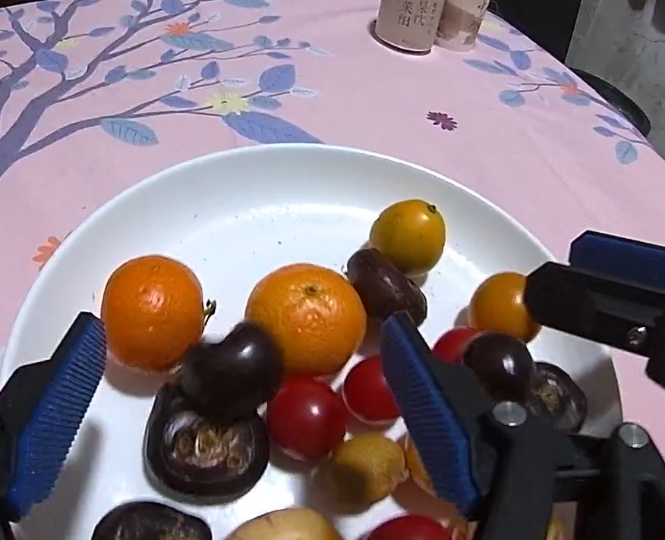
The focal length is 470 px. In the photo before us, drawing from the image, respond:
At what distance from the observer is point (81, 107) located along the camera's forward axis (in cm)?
28.6

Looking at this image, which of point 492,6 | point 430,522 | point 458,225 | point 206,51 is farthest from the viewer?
point 492,6

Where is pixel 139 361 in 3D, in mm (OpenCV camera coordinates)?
(-67, 34, 154)

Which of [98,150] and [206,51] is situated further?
[206,51]

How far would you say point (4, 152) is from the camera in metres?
0.240

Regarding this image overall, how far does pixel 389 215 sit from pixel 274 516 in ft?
0.467

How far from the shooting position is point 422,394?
9.9cm

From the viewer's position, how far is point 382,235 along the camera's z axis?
0.720ft

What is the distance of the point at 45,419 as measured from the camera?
75mm

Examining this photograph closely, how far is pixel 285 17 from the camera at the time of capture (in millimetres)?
438

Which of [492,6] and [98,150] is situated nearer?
[98,150]

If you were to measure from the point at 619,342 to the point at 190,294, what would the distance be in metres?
0.141

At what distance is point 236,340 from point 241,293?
0.220 ft

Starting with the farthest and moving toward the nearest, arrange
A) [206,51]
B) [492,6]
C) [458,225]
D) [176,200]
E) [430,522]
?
[492,6] > [206,51] > [458,225] > [176,200] > [430,522]

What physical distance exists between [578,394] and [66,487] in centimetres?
20.8

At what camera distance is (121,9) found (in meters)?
0.396

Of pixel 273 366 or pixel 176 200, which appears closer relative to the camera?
pixel 273 366

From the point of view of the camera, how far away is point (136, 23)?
0.383m

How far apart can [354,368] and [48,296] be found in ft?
0.401

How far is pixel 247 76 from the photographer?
13.83 inches

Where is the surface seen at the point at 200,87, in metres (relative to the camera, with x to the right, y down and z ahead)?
(-0.100, -0.141, 0.331)

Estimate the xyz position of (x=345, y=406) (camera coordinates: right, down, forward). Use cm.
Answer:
(0.6, 5.1, 16.8)

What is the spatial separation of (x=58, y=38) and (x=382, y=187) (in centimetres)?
34.8
